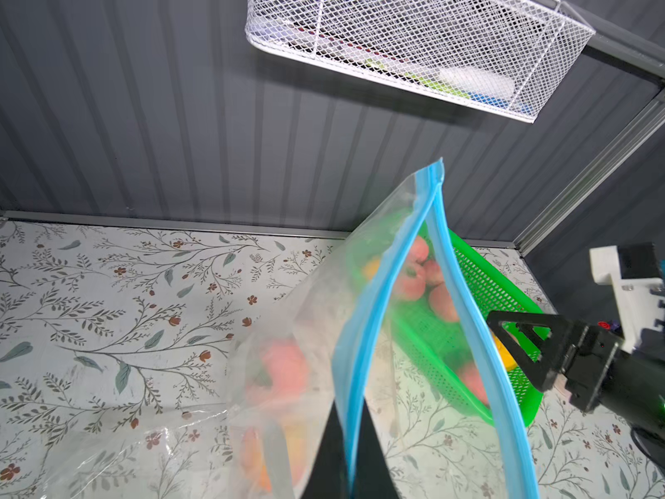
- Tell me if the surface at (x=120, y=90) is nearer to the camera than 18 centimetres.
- no
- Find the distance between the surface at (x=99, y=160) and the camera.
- 47.6 centimetres
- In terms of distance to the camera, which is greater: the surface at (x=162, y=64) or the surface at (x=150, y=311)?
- the surface at (x=150, y=311)
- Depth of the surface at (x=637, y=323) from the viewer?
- 21.6 centimetres
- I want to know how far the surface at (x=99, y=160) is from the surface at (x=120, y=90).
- 12.9 centimetres
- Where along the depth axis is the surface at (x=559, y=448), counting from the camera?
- 45.2 centimetres
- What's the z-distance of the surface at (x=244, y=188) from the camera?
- 54.6 centimetres
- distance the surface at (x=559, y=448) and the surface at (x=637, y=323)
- 37.8 centimetres
